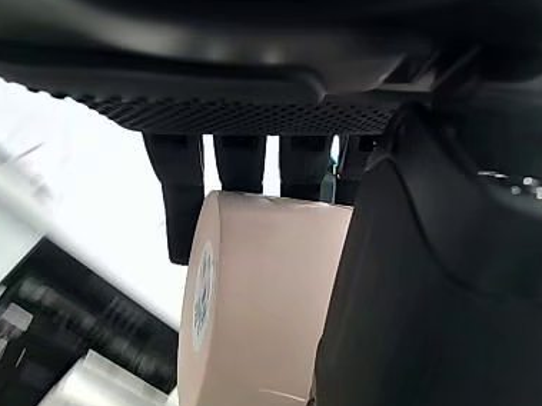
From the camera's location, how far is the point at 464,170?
55mm

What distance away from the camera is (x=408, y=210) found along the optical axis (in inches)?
2.44

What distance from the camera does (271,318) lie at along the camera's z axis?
4.83 inches

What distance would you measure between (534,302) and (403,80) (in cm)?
3.5

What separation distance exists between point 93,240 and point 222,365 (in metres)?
1.04

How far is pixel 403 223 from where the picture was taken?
0.06 metres

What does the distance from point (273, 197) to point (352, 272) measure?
0.237ft

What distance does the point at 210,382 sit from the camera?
0.389ft

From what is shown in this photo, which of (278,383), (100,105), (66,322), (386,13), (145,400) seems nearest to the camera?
(386,13)

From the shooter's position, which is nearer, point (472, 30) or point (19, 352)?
point (472, 30)

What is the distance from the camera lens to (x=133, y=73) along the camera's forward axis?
6.3 centimetres

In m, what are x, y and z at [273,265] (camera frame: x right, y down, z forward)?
(0.001, 0.019, 0.129)

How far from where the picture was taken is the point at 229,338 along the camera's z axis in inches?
4.71

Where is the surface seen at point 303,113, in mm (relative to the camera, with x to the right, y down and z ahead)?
(7, -19, 93)

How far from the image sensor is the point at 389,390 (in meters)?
0.07

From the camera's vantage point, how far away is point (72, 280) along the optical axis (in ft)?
3.49

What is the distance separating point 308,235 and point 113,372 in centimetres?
86.9

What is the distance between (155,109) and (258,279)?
0.198ft

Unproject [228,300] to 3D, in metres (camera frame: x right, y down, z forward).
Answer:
(-0.012, 0.028, 0.123)

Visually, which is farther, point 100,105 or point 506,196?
point 100,105

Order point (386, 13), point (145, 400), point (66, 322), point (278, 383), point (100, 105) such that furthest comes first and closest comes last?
point (66, 322)
point (145, 400)
point (278, 383)
point (100, 105)
point (386, 13)

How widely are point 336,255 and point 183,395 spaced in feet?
0.21
